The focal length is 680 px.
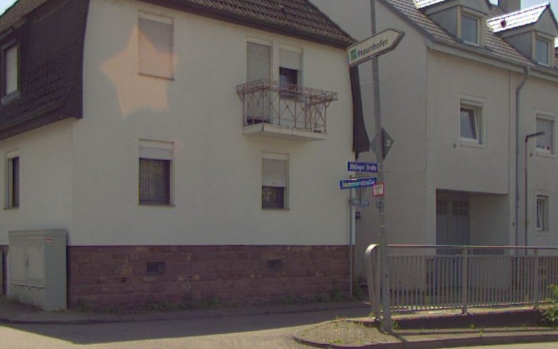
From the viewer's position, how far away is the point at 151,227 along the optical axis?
50.9 feet

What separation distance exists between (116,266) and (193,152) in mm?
3326

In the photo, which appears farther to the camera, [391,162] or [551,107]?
[551,107]

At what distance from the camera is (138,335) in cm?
1048

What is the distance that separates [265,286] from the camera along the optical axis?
17.8 metres

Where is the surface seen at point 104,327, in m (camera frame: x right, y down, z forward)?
(-3.03, 2.53, 11.42)

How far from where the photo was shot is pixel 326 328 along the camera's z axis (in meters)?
11.2

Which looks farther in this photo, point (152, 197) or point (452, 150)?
point (452, 150)

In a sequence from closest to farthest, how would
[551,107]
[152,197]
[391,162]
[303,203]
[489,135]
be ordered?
[152,197], [303,203], [391,162], [489,135], [551,107]

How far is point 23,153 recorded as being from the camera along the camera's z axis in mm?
15977

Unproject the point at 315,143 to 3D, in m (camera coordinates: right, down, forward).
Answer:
(0.93, -0.78, 19.35)

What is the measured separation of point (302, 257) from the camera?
61.6ft

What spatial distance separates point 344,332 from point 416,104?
1311 centimetres

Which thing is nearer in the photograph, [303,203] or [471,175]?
[303,203]

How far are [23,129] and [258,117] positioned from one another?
18.6 feet

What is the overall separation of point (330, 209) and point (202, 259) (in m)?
4.64

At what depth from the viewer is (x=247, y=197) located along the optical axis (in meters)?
17.5

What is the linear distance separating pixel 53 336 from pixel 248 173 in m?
8.24

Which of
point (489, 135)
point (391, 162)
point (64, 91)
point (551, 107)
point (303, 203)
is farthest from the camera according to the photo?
point (551, 107)

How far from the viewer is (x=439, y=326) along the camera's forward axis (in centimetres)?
1259

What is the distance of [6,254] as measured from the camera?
15014mm

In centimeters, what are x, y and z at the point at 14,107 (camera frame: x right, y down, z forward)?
(-624, -154, 1566)

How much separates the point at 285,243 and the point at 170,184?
3913 mm
